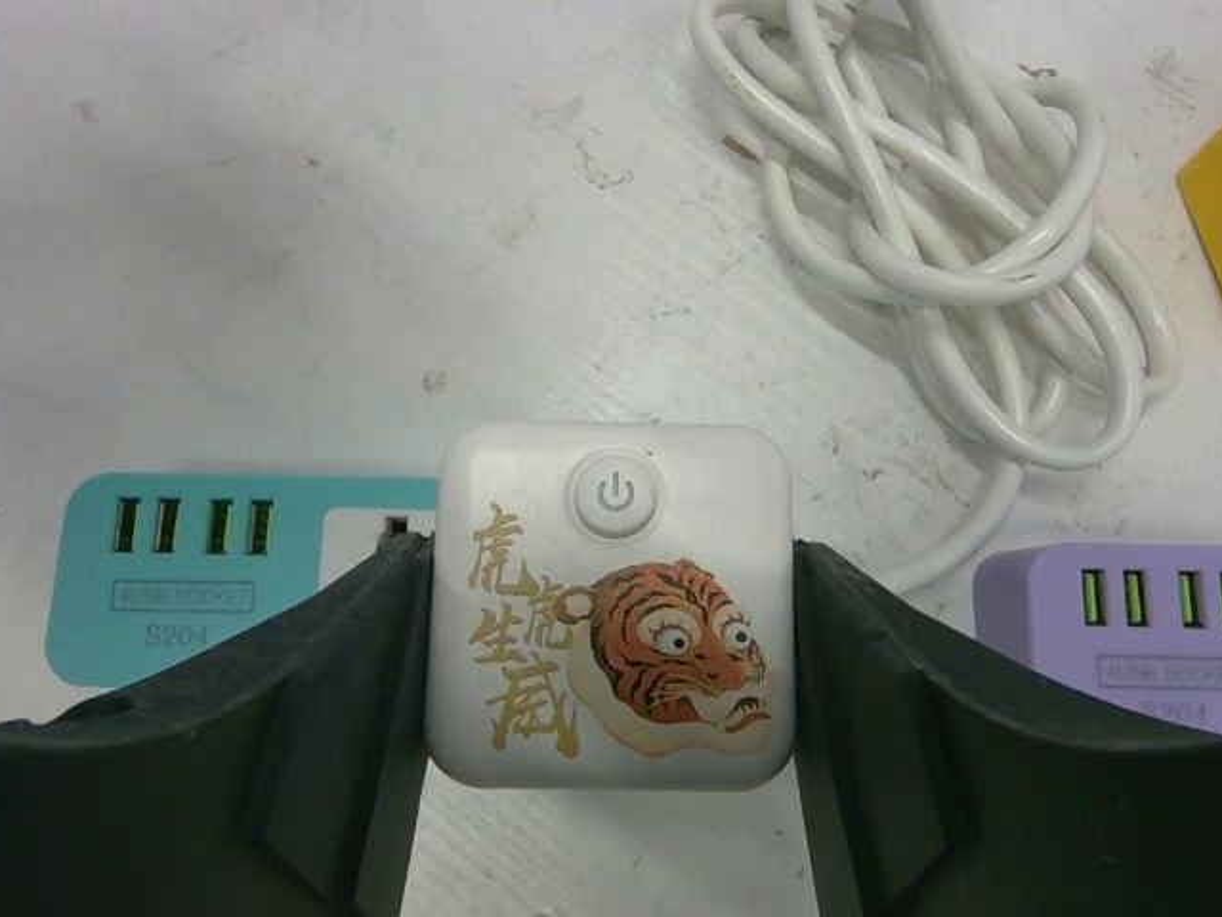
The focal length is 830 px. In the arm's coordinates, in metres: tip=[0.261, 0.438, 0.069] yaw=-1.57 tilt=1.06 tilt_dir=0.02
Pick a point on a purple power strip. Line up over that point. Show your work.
Purple power strip: at (1215, 677)
Going straight down, the gripper lands at: (610, 558)
Gap right in the image ~ 0.132 m
Gap up in the image ~ -0.024 m
Image right, in the arm's axes = (cos(yaw), sin(yaw)) = (cos(-1.57), sin(-1.57)) = (0.001, -1.000)
Image up, in the arm's axes = (-sin(yaw), cos(yaw)) = (1.000, 0.001)
Move = gap right * image right + gap up * image up = 0.132 * (0.001, -1.000) + (-0.024) * (1.000, 0.001) = (-0.024, -0.132) m
Goal = tip + move = (0.261, 0.438) + (-0.024, -0.132) = (0.237, 0.306) m
Distance to move = sqrt((-0.024)**2 + (-0.132)**2) = 0.134 m
Already lined up (within 0.02 m)? 0.134 >= 0.02, so no
